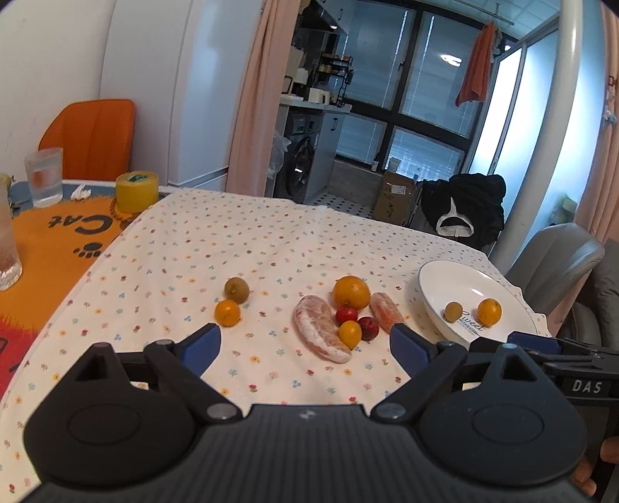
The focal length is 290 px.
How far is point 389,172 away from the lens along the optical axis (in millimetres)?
2511

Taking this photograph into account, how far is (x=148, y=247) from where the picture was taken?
0.319 m

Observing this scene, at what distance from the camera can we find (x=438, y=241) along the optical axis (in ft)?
1.939

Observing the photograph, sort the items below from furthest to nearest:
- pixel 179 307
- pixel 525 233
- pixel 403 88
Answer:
pixel 403 88
pixel 525 233
pixel 179 307

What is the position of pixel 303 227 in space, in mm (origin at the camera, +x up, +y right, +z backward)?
(51, -6, -468)

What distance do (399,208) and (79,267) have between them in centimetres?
250.4

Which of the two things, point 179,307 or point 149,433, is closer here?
point 149,433

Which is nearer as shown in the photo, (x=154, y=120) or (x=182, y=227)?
(x=182, y=227)

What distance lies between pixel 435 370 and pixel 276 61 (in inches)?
51.93

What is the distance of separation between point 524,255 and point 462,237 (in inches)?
13.48

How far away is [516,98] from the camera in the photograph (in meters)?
1.344

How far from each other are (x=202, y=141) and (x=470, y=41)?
2.713 meters

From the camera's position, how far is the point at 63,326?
200mm

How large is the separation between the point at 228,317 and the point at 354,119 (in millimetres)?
2840

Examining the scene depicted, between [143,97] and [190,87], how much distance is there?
0.207 metres

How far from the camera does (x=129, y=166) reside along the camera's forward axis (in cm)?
91.1

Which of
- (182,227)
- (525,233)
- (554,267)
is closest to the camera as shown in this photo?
(182,227)

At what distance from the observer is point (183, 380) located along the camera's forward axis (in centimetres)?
7.0

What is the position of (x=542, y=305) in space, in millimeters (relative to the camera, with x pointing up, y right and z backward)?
(-182, 911, -826)

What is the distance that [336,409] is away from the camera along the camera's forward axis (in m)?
0.060

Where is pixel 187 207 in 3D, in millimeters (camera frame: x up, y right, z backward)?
(86, -202, -455)

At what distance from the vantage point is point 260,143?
1.220 metres

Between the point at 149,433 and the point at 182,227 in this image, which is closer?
the point at 149,433
